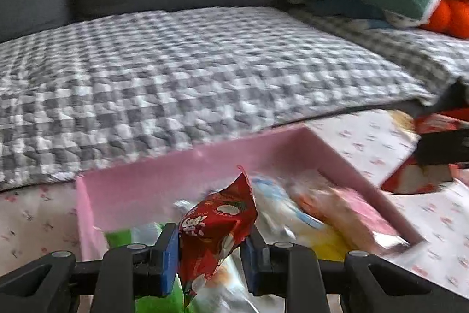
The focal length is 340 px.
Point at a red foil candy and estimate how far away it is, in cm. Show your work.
Pixel: (220, 221)
Endpoints: (187, 213), (231, 251)
Apparent size = sqrt((231 - 187)^2 + (251 - 213)^2) = 58 px
Actual size ≈ 2.5 cm
Depth = focal length * actual size / apparent size = 340 * 2.5 / 58 = 14.7 cm
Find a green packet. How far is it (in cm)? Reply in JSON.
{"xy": [151, 311], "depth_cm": 19.7}
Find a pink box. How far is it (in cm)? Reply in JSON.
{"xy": [131, 195], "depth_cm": 33.6}
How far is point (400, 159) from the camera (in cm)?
39.0
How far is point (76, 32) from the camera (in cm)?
65.6
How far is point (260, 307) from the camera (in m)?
0.223
